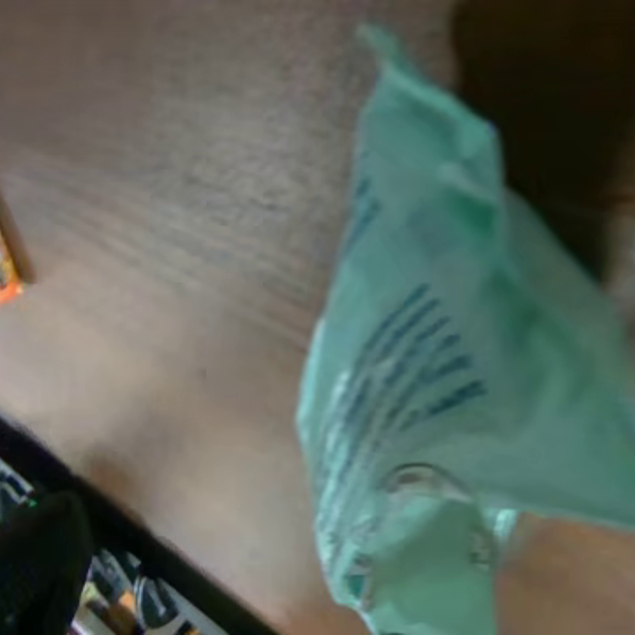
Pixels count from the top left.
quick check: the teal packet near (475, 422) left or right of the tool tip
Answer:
right
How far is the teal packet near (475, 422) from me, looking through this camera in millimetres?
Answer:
around 78mm
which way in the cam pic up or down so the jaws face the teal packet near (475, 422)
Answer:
up
